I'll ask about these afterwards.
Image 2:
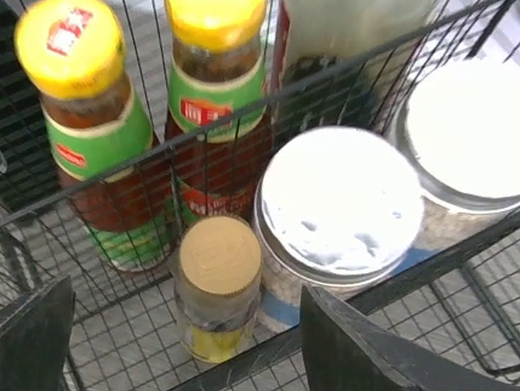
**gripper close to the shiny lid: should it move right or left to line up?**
Right

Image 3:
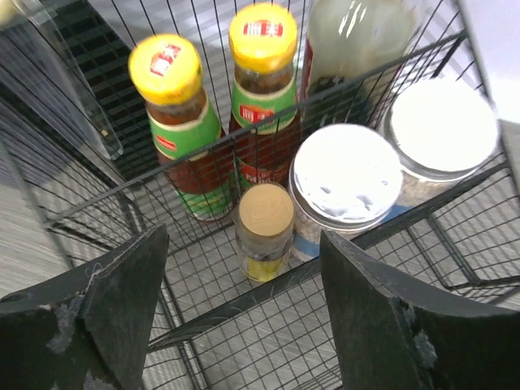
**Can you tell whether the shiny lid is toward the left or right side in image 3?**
Right

